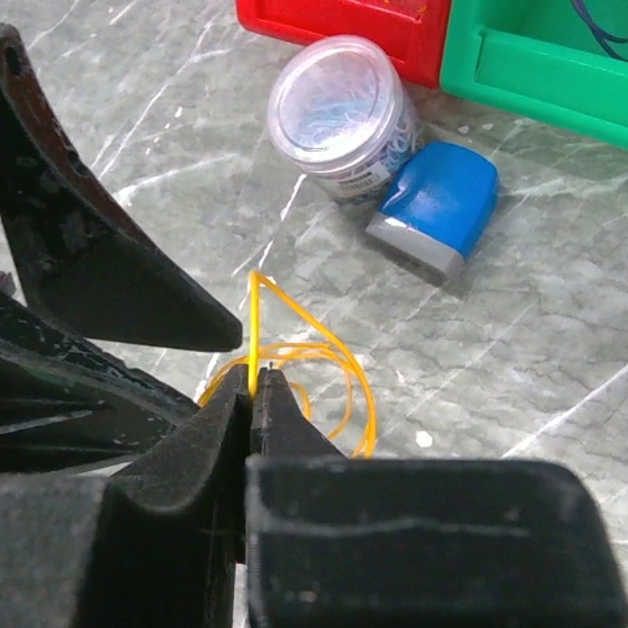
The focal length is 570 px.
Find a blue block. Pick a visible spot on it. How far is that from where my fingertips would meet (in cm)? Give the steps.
Where the fingertips would meet: pixel (259, 382), depth: about 14.9 cm
Blue block: pixel (438, 196), depth: about 24.5 cm
Ahead = object depth - fingertip depth = 24.5 - 14.9 = 9.6 cm
Right of the fingertips: about 7.4 cm
Down from the fingertips: about -6.8 cm
Straight-line distance = sqrt(ahead^2 + right^2 + down^2) = sqrt(9.6^2 + 7.4^2 + (-6.8)^2) = 13.9 cm
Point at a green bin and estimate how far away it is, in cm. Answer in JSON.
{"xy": [606, 85], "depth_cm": 20.3}
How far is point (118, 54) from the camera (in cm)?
38.1
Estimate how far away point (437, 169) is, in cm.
24.8
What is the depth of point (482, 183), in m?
0.24
